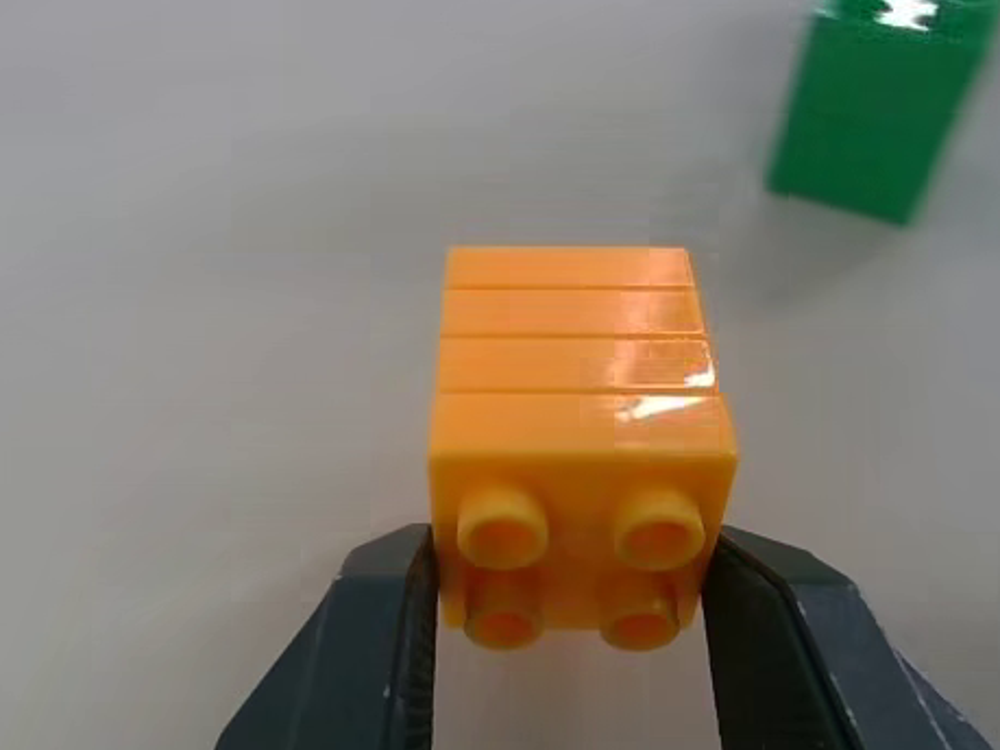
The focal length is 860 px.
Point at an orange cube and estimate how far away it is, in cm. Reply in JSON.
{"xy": [584, 443], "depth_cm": 8.9}
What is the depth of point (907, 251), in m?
0.159
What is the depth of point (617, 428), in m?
0.091
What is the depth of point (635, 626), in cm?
10.2
